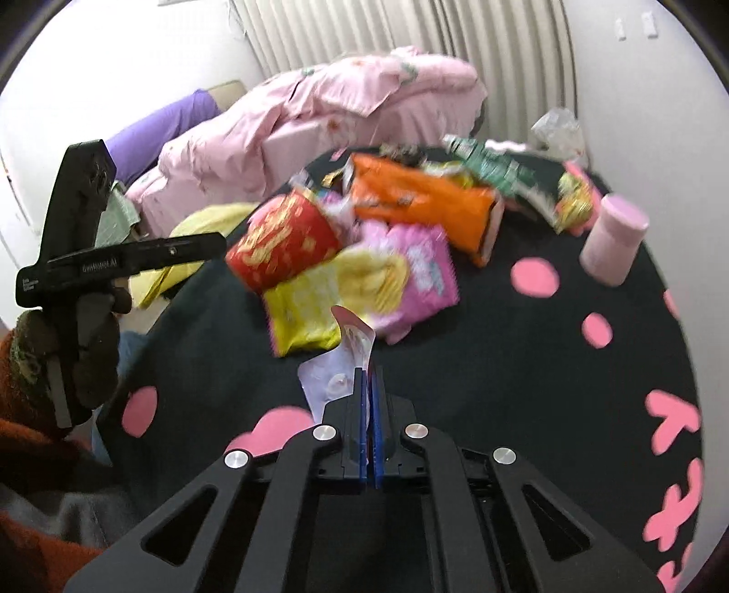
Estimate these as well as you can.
> Give me the depth of the red cup near 283,240. Answer in centimeters.
Somewhere near 20.5 cm.
> Say the depth of the plastic pack near 340,365. Answer in centimeters.
14.8 cm from the camera.
> The point at 204,375 and the point at 406,509: which one is nearer to the camera?
Looks like the point at 406,509.
> What's nearer the camera in this picture, the point at 351,241 or the point at 454,422?
The point at 454,422 sits closer.
> Looking at this photo, would you say the point at 262,431 is nearer to the camera than the point at 172,216? Return a boolean.
true
